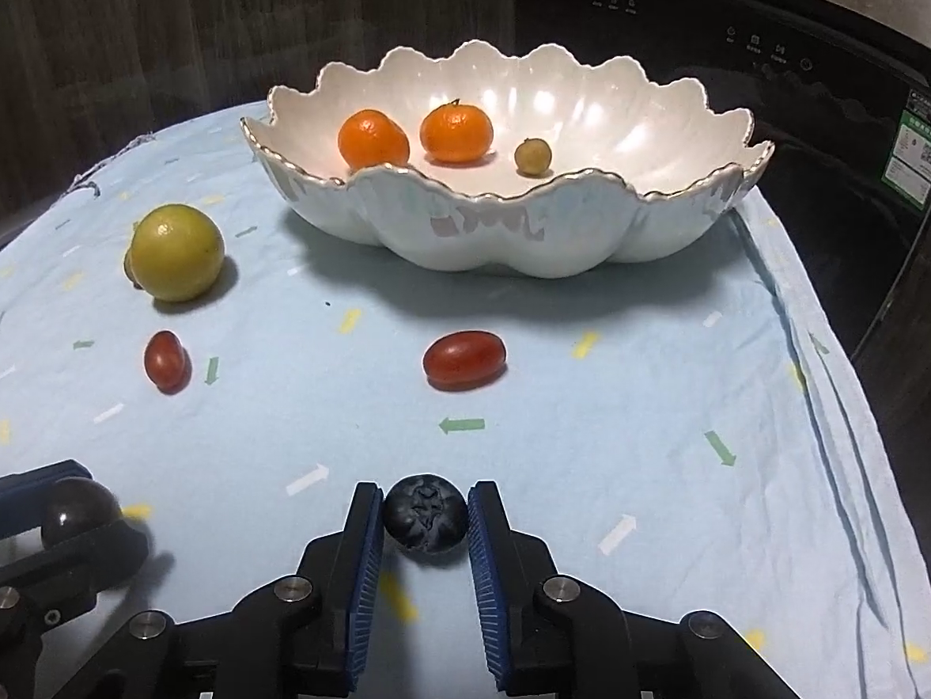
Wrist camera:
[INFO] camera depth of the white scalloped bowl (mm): 266
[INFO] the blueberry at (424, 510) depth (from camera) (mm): 115
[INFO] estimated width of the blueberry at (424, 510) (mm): 21
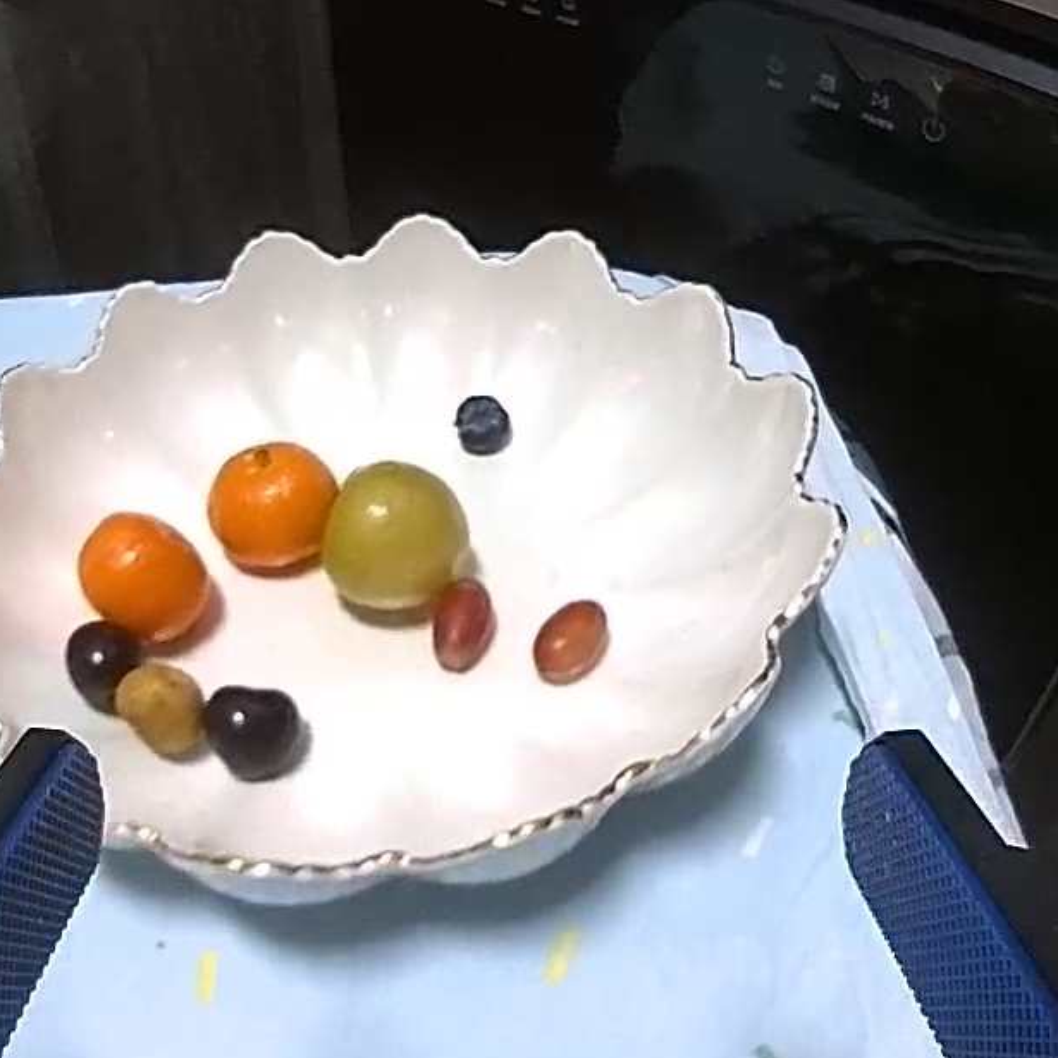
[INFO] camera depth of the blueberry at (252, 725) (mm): 290
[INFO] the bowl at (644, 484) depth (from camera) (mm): 370
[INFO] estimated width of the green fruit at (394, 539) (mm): 42
